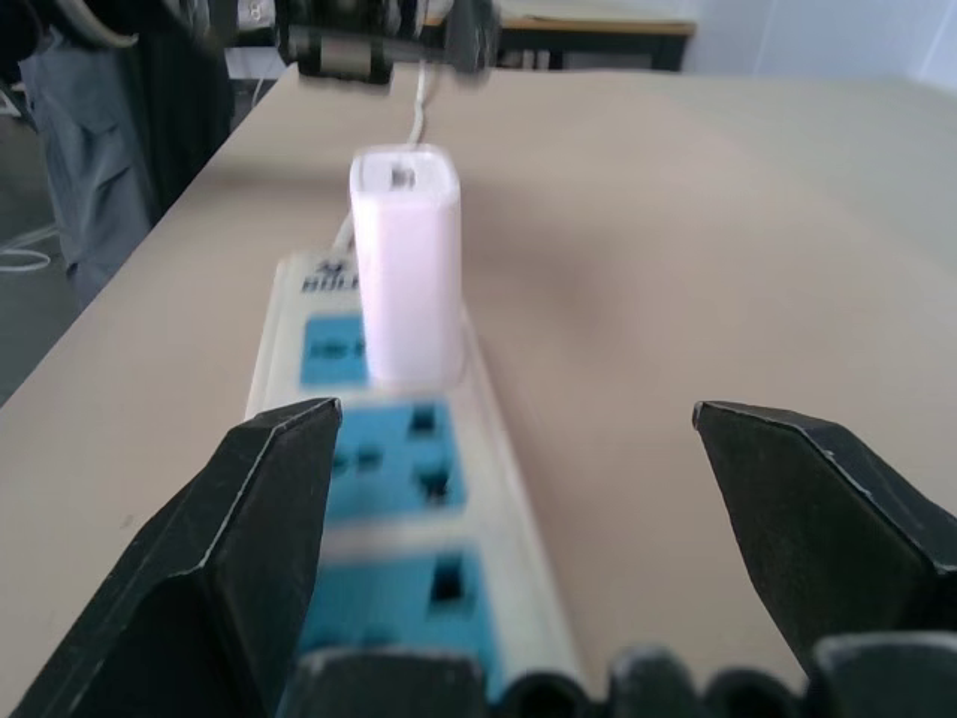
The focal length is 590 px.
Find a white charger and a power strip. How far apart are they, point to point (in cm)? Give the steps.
White charger: pixel (407, 223), depth ≈ 13.2 cm
Power strip: pixel (434, 561), depth ≈ 11.5 cm
Offset across the image ≈ 7.0 cm
Depth offset = 13.2 - 11.5 = 1.7 cm
Total distance = √(offset across the image² + depth offset²) = √(7.0² + 1.7²) = 7.2 cm
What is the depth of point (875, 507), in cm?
6.4
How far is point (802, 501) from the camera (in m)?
0.075
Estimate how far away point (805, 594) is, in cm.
7.3
